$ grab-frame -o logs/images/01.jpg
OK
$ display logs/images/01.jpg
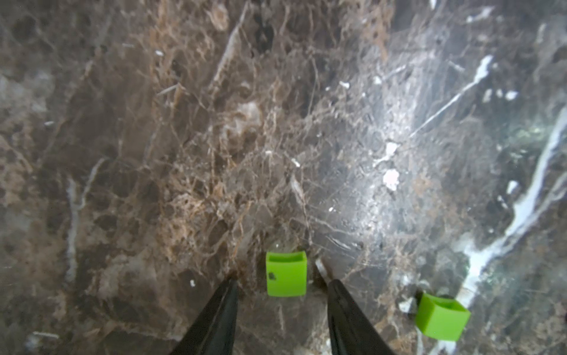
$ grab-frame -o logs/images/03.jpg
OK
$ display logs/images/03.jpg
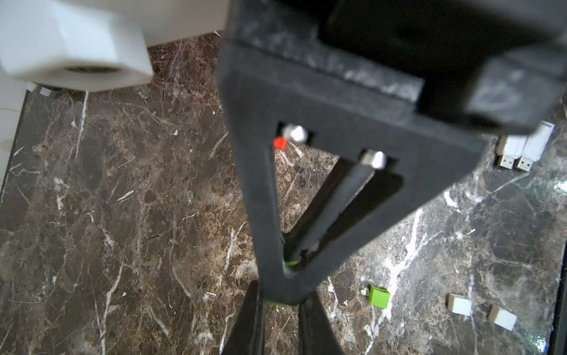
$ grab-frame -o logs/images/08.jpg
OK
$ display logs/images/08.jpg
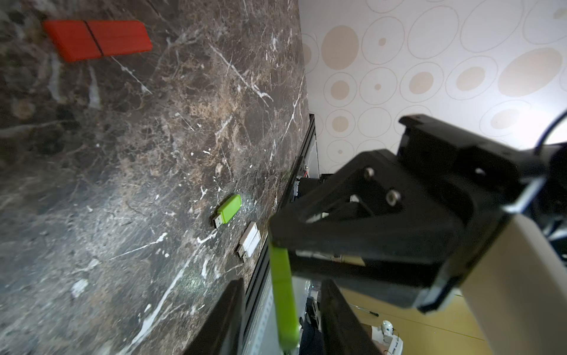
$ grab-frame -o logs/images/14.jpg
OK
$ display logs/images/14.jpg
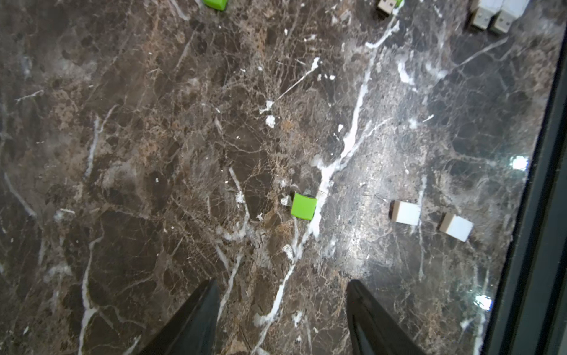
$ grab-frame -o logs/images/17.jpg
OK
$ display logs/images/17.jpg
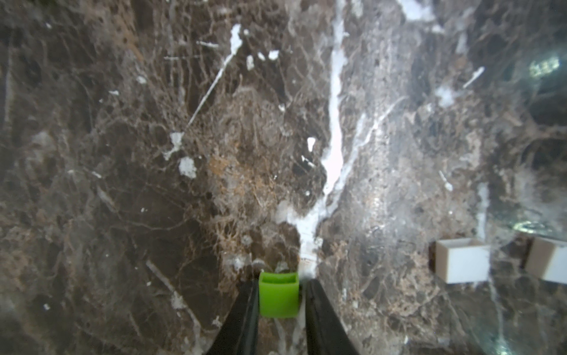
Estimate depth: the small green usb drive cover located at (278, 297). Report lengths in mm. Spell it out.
ninety millimetres
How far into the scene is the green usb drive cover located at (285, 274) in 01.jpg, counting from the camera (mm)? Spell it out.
eighty-eight millimetres
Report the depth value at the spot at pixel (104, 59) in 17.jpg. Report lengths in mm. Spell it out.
eighty-eight millimetres
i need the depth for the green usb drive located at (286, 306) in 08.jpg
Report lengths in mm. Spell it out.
seventy-seven millimetres
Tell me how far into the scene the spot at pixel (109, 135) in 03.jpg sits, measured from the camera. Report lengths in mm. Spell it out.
two hundred seventy-five millimetres
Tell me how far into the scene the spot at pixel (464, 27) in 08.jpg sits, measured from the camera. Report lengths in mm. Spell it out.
four hundred seventy-two millimetres
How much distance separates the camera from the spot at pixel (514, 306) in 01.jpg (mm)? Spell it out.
one hundred three millimetres
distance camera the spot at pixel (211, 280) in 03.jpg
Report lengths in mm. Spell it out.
two hundred forty-eight millimetres
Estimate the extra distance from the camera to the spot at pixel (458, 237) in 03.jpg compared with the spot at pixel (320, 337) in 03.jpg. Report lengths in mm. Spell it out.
one hundred sixty millimetres
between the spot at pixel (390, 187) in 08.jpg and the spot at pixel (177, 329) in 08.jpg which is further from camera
the spot at pixel (177, 329) in 08.jpg
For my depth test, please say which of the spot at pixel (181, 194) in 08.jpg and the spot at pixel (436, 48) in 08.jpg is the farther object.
the spot at pixel (436, 48) in 08.jpg
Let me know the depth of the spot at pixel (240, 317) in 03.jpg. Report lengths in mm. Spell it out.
seventy-one millimetres
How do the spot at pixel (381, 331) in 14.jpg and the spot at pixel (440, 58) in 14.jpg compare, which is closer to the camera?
the spot at pixel (381, 331) in 14.jpg
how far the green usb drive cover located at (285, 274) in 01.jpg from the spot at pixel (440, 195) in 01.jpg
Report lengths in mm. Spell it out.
seventy-nine millimetres
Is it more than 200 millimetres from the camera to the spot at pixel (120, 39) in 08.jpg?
no
